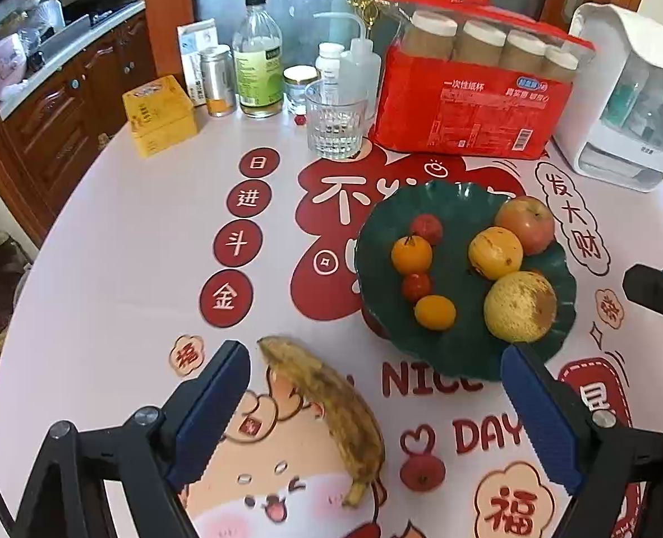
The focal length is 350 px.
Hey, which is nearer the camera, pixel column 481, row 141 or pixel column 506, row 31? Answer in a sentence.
Weighing pixel column 481, row 141 against pixel column 506, row 31 for camera distance, the nearer is pixel column 506, row 31.
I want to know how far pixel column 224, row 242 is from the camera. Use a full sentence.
The distance between the camera and pixel column 224, row 242 comes out to 14.4 inches.
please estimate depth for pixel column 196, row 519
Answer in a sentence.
Pixel column 196, row 519 has a depth from the camera of 8.3 inches.
